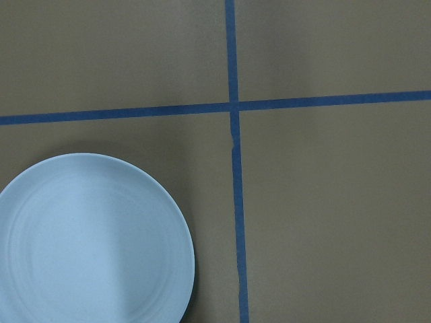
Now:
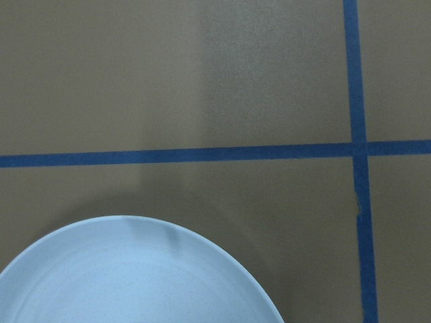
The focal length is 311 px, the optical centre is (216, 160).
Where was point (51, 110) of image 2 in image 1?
[22, 82]
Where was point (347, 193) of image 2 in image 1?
[226, 135]
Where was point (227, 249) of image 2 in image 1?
[151, 174]
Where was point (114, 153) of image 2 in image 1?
[71, 112]
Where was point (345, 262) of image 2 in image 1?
[224, 177]
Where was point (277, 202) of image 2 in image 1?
[182, 143]
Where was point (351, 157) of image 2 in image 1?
[228, 112]
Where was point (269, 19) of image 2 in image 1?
[174, 16]
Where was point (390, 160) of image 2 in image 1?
[252, 113]
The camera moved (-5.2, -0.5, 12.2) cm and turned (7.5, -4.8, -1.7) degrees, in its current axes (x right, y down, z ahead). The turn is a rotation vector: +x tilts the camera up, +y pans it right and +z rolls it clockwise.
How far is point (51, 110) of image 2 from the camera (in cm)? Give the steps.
Same point in image 1: (22, 82)
Lens distortion: small
Corrected for the turn = (22, 82) rotated by (-7.5, 4.8, 1.7) degrees = (62, 122)
Parallax in y = 122 − 110 = 12 px
Pixels from centre = 122 − 160 = -38 px
Depth = (focal length × move down − pixels from centre × move ahead) / parallax = (311 × (-0.5) − (-38) × 12.2) / 12 = (-155.5 − (-463.6)) / 12 = 308.1 / 12 = 25.7 cm
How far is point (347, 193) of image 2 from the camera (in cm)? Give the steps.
Same point in image 1: (226, 135)
Lens distortion: small
Corrected for the turn = (226, 135) rotated by (-7.5, 4.8, 1.7) degrees = (252, 176)
Parallax in x = 252 − 347 = -95 px
Pixels from centre = 252 − 216 = 36 px
Depth = (focal length × move right − pixels from centre × move ahead) / parallax = (311 × (-5.2) − 36 × 12.2) / (-95) = (-1617.2 − 439.2) / (-95) = -2056.4 / (-95) = 21.6 cm
